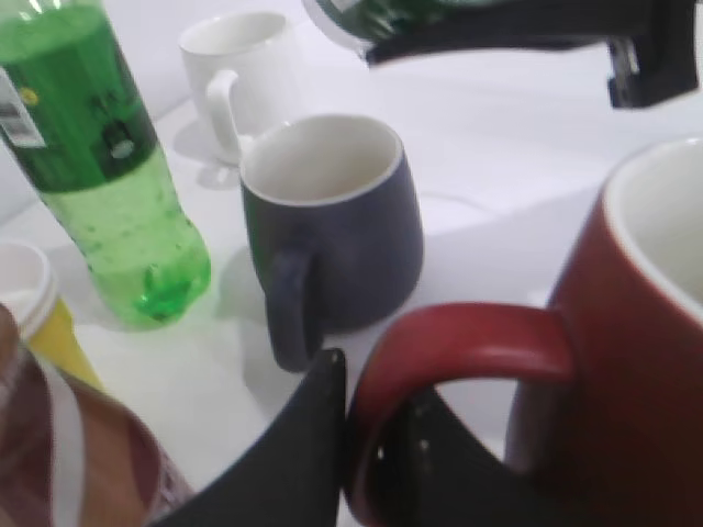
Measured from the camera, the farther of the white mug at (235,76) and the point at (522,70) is the point at (522,70).
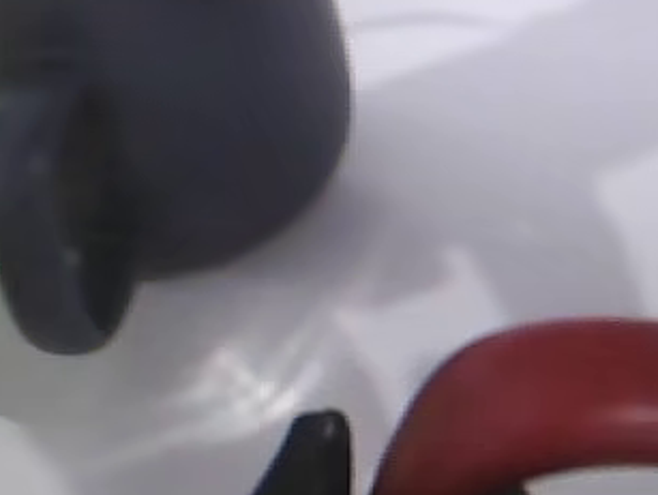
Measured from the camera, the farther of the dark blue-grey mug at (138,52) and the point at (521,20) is the point at (521,20).
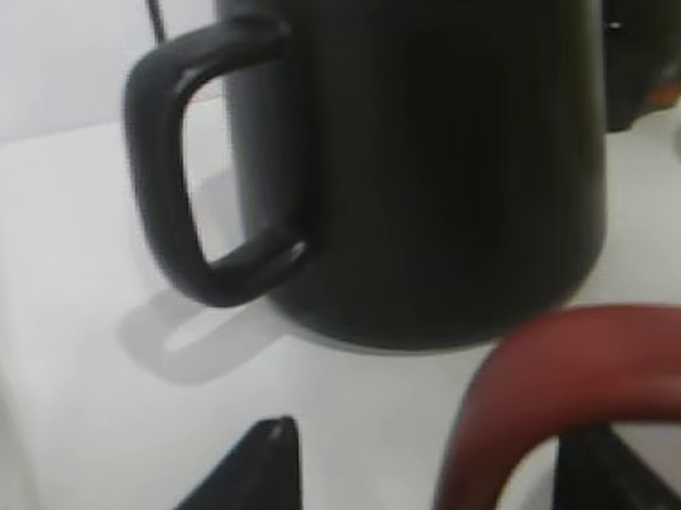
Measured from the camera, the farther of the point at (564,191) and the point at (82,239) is the point at (82,239).
